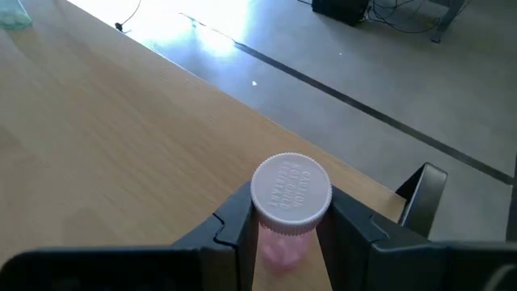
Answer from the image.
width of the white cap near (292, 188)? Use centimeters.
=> 2.6 centimeters
